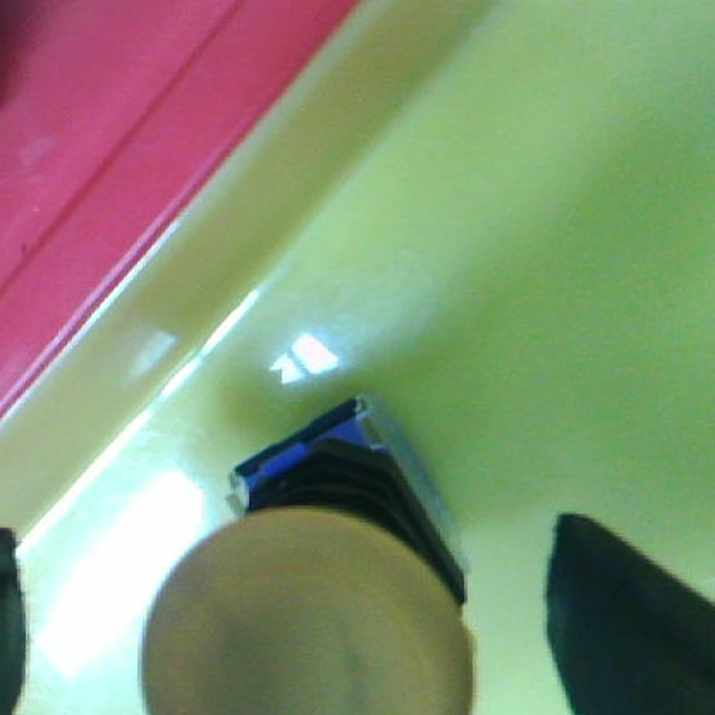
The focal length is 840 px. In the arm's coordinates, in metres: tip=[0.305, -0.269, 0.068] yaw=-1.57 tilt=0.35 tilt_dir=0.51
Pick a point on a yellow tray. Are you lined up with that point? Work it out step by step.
Yellow tray: pixel (533, 213)
Where the gripper would land: (303, 589)
Gap right in the picture: about 0.036 m
Gap up in the picture: about 0.056 m
Picture right, in the arm's axes = (cos(yaw), sin(yaw)) = (cos(-1.57), sin(-1.57)) = (0.001, -1.000)
Picture up, in the arm's axes = (-sin(yaw), cos(yaw)) = (1.000, 0.001)
Move = gap right * picture right + gap up * picture up = 0.036 * (0.001, -1.000) + 0.056 * (1.000, 0.001) = (0.056, -0.036) m
Target = tip + move = (0.305, -0.269) + (0.056, -0.036) = (0.361, -0.305) m
Length of the move = sqrt(0.056^2 + (-0.036)^2) = 0.067 m
Lined up (within 0.02 m)? 0.067 >= 0.02, so no
